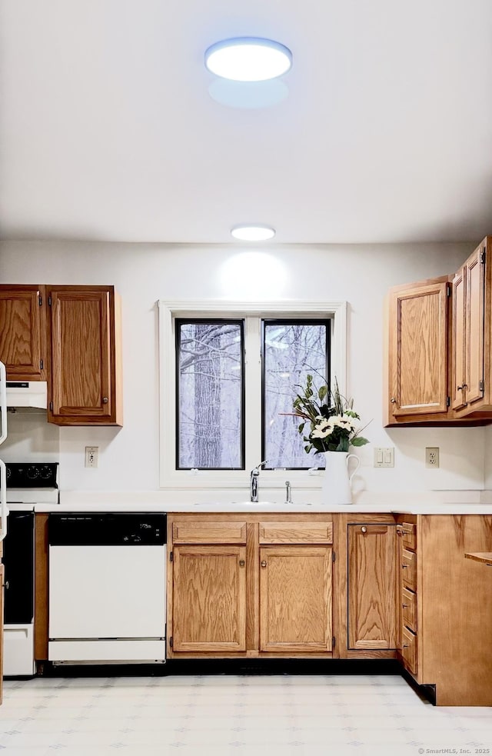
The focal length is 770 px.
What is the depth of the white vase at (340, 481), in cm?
447.3
